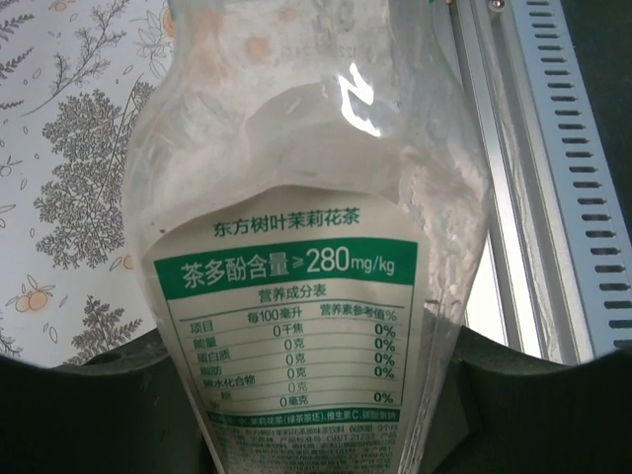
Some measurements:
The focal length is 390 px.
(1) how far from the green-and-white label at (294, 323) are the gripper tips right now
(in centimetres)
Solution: 8.0 cm
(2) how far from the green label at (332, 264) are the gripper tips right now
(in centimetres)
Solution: 8.4 cm
